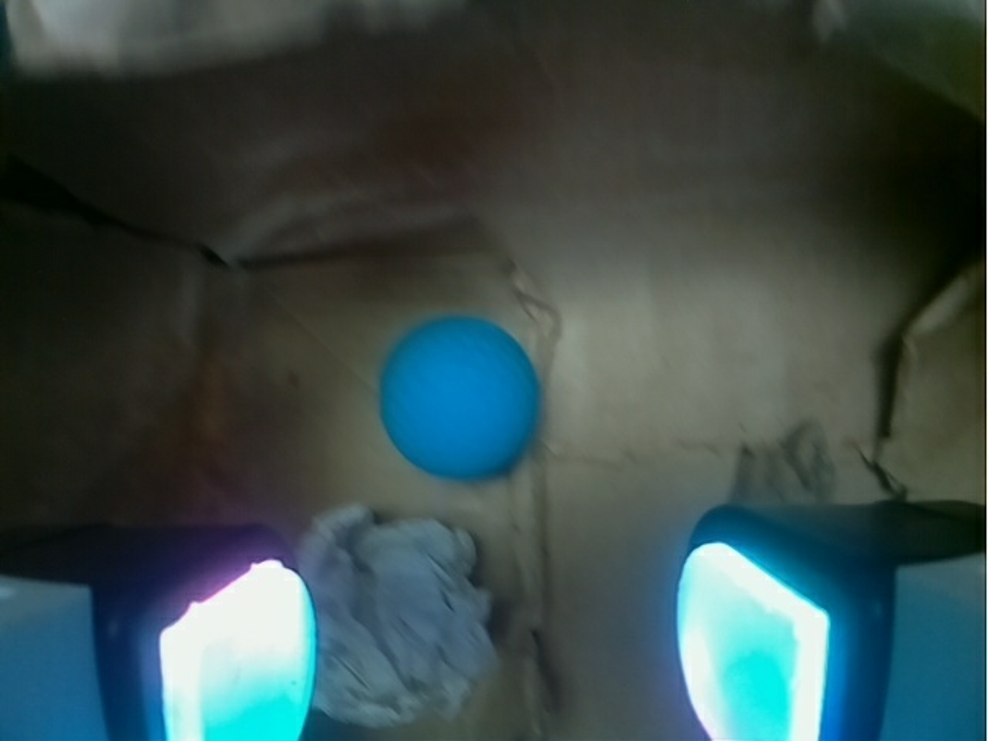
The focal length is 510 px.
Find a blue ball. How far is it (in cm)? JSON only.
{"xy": [460, 397], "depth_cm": 12.2}
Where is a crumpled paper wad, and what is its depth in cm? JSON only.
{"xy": [399, 618], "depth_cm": 11.5}
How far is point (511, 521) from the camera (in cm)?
15.1
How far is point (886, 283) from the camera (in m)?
0.14
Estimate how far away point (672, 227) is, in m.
0.15
